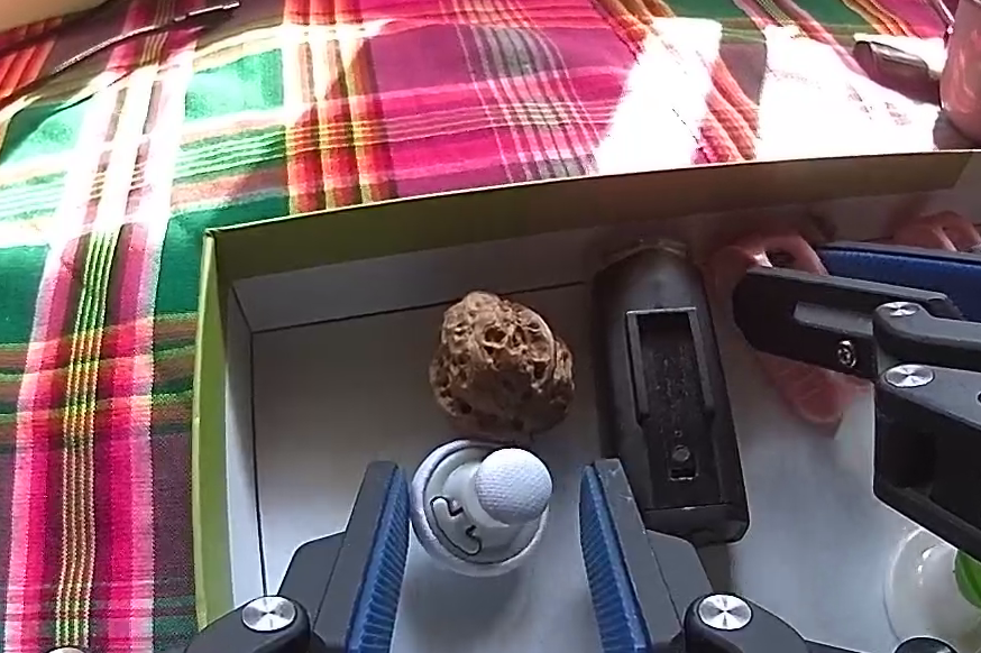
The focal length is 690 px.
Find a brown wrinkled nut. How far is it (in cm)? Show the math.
Location: (502, 375)
Endpoints: (436, 352), (572, 390)
Span in pixels = √((572 - 436)² + (390 - 352)²) = 141 px
Physical span ≈ 2.7 cm
Distance from the camera = focal length × physical span / span in pixels = 690 × 2.7 / 141 = 13.2 cm
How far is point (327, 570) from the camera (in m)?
0.088
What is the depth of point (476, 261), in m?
0.154
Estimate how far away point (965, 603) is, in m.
0.110
